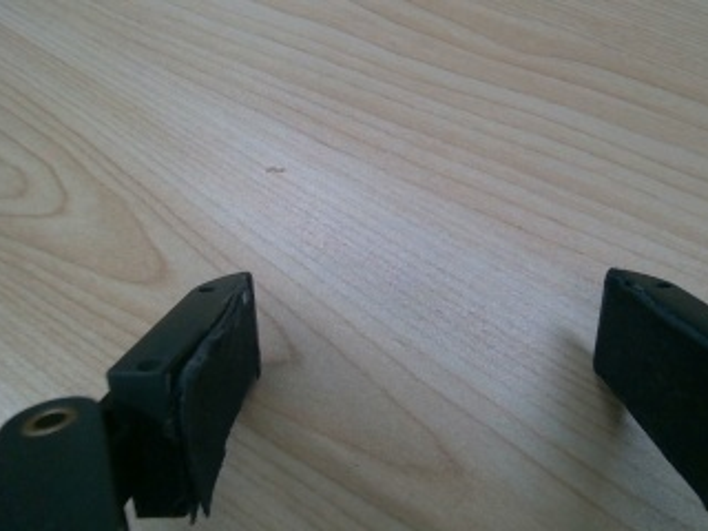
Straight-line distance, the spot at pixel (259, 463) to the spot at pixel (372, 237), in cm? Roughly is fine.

Around 6 cm

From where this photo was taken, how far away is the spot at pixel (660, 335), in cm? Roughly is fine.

Around 7 cm

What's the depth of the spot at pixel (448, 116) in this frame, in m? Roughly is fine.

Around 0.14 m

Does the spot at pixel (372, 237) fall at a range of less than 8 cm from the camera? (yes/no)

No

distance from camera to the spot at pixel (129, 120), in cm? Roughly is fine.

Around 15 cm

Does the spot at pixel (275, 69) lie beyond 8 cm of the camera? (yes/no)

Yes

